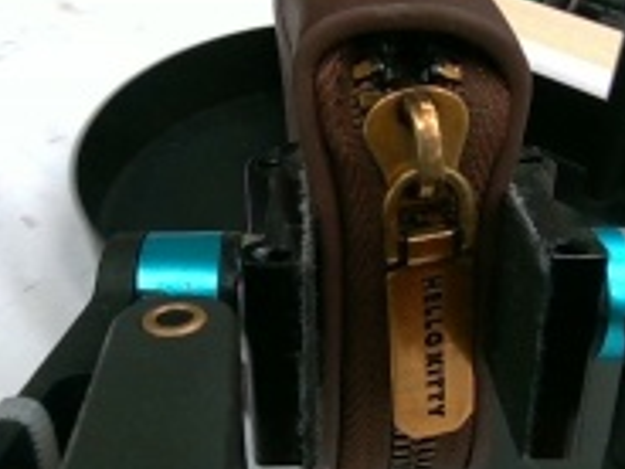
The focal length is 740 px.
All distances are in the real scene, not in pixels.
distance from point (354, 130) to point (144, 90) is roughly 199 mm
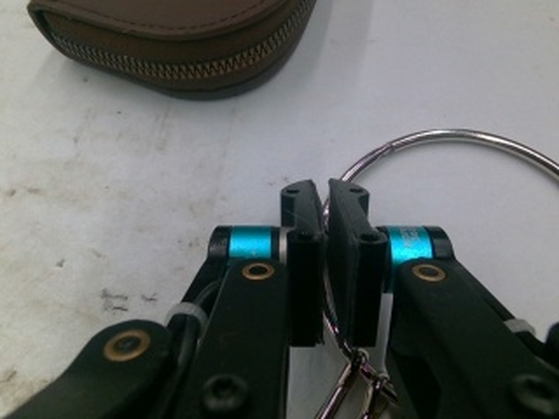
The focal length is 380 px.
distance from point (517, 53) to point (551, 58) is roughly 12 mm
